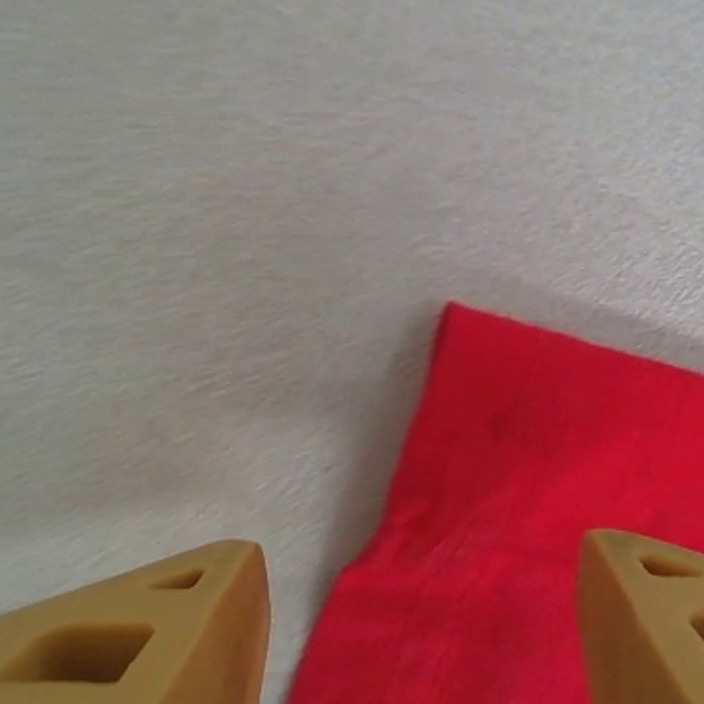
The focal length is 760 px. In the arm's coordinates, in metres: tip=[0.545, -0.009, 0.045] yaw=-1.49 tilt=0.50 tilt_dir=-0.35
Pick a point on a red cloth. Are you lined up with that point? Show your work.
Red cloth: pixel (548, 435)
Going straight down, the gripper lands at: (384, 518)
Error right in the image ≈ 0.026 m
Error up in the image ≈ 0.012 m
Image right, in the arm's axes = (cos(yaw), sin(yaw)) = (cos(-1.49), sin(-1.49)) = (0.081, -0.997)
Image up, in the arm's axes = (-sin(yaw), cos(yaw)) = (0.997, 0.081)
Move = error right · image right + error up · image up = 0.026 · (0.081, -0.997) + 0.012 · (0.997, 0.081) = (0.014, -0.025) m
Goal = tip + move = (0.545, -0.009) + (0.014, -0.025) = (0.559, -0.034) m
Distance to move = √(0.014² + (-0.025)²) = 0.029 m
Lined up (within 0.02 m)? 0.029 ≥ 0.02, so no
